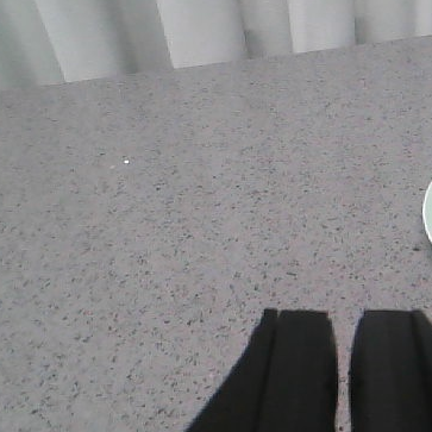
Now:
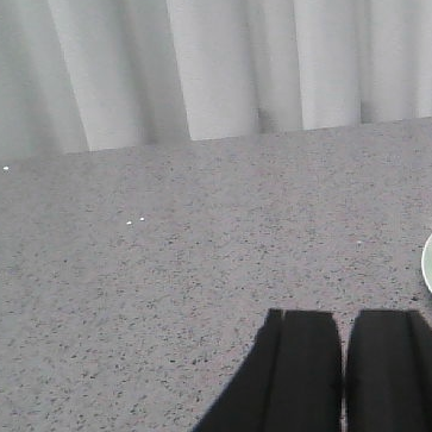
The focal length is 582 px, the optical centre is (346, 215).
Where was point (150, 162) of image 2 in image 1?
[132, 95]
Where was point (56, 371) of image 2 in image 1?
[47, 335]
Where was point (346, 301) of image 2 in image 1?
[345, 253]
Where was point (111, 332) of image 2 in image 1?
[101, 291]
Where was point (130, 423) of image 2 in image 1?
[127, 389]
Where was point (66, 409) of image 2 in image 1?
[60, 376]
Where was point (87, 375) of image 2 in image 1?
[80, 338]
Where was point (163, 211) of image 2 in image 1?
[149, 152]
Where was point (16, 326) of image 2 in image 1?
[2, 285]
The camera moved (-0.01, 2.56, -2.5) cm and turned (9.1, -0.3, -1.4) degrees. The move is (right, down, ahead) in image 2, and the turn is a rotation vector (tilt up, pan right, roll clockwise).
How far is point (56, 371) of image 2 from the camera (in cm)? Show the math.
In image 1: (47, 335)
Lens distortion: small
Corrected for the turn = (47, 335) rotated by (-9.1, 0.3, 1.4) degrees = (33, 427)
Parallax in y = 427 - 371 = 56 px
Pixels from centre = 427 - 215 = 212 px
Depth = (focal length * move down - pixels from centre * move ahead) / parallax = (582 * 2.56 - 212 * (-2.5)) / 56 = (1489.92 - (-530)) / 56 = 2019.92 / 56 = 36.1 cm
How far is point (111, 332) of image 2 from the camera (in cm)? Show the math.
In image 1: (101, 291)
Lens distortion: small
Corrected for the turn = (101, 291) rotated by (-9.1, 0.3, 1.4) degrees = (93, 381)
Parallax in y = 381 - 332 = 49 px
Pixels from centre = 381 - 215 = 166 px
Depth = (focal length * move down - pixels from centre * move ahead) / parallax = (582 * 2.56 - 166 * (-2.5)) / 49 = (1489.92 - (-415)) / 49 = 1904.92 / 49 = 38.9 cm
